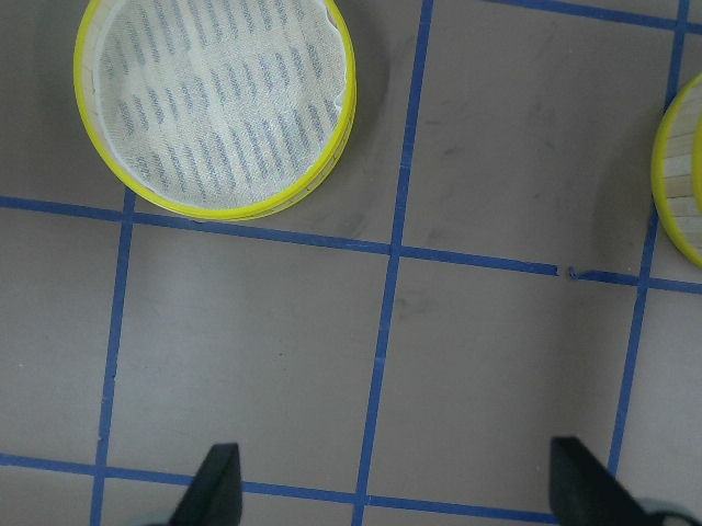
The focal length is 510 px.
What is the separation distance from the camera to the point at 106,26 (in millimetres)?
399

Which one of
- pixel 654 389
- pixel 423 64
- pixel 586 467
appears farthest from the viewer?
pixel 654 389

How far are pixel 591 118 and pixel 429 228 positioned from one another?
0.593 feet

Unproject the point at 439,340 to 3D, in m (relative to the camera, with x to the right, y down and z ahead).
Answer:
(0.077, 0.076, 0.476)

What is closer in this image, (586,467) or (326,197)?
(586,467)

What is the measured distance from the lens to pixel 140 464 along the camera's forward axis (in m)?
0.474

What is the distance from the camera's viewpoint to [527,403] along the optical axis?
0.483 meters

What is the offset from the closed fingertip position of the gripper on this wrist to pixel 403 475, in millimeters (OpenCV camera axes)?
(33, 146, 324)

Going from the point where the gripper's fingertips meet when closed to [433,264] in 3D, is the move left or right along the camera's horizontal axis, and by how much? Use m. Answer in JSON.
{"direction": "right", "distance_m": 0.060}

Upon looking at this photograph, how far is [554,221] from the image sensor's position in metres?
0.472

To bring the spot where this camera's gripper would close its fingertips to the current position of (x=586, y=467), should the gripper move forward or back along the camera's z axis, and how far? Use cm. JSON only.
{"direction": "back", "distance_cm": 3.4}

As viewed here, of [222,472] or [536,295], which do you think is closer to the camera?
[222,472]

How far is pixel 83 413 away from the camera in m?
0.469

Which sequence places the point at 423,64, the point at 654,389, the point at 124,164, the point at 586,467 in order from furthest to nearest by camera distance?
the point at 654,389
the point at 423,64
the point at 124,164
the point at 586,467

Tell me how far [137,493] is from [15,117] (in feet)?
1.184

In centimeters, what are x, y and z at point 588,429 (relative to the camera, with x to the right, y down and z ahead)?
(22.2, 16.3, 48.7)

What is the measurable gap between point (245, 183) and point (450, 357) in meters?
0.246

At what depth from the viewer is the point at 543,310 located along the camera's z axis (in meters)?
0.477

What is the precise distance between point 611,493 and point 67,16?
524mm

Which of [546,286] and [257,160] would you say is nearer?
[257,160]

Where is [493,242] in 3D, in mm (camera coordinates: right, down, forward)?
(126, -16, 471)

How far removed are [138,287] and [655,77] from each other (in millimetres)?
514

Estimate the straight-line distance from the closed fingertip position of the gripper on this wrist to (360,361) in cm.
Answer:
31.7

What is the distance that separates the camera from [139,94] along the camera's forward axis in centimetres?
42.0

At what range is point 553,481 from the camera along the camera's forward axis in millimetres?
144

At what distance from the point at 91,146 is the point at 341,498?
0.398 meters

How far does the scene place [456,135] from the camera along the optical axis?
0.463 metres
